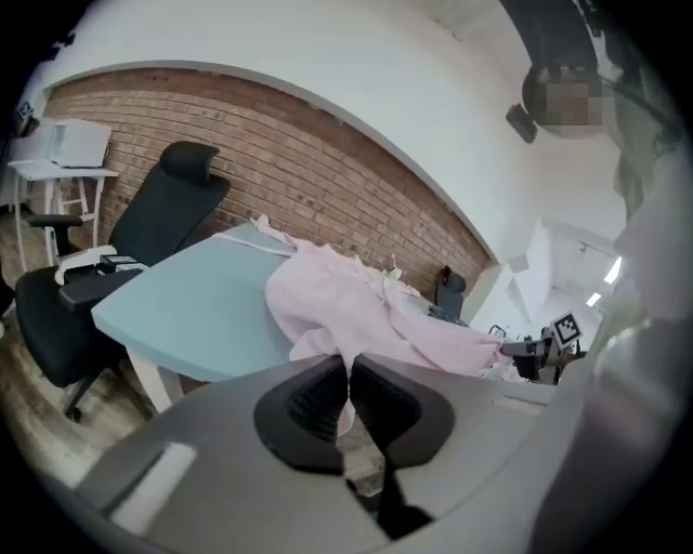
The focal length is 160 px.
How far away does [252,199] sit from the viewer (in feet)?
2.361

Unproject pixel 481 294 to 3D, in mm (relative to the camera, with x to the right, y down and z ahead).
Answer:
(1493, 220, 1489)

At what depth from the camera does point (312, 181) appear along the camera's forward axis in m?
0.771

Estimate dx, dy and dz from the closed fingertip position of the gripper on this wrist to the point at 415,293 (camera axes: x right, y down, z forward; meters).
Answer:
(0.430, 0.065, 0.866)

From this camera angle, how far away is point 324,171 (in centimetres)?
76.6

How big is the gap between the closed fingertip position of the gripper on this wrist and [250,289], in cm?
24.5

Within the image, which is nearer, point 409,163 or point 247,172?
point 247,172

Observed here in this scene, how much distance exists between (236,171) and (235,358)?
2.900 feet

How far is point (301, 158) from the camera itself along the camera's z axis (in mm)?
709

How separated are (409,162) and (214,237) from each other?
3.212ft

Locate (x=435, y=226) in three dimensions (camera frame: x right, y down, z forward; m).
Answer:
(0.673, -0.361, 1.102)

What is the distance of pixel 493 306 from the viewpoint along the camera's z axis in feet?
5.036

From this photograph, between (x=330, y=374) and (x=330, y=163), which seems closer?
(x=330, y=374)

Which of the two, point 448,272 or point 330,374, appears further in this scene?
point 448,272

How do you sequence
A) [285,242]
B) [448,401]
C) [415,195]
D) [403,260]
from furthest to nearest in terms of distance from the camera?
[403,260], [415,195], [285,242], [448,401]

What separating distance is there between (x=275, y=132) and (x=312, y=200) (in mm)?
405

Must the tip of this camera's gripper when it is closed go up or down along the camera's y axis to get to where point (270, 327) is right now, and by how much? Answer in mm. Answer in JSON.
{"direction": "down", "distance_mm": 22}

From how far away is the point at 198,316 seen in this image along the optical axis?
0.165 meters

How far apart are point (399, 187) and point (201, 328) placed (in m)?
1.089

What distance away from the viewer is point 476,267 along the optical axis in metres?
1.463

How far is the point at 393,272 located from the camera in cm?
103.2

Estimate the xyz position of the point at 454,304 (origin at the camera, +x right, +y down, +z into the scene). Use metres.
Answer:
(0.925, 0.254, 1.231)

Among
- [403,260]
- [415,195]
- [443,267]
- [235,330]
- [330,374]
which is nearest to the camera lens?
[330,374]

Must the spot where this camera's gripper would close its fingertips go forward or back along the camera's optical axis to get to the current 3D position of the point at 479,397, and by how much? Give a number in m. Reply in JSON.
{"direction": "back", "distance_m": 0.066}

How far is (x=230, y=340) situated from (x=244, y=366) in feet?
0.129

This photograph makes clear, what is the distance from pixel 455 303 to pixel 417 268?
49.3cm

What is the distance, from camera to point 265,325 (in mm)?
217
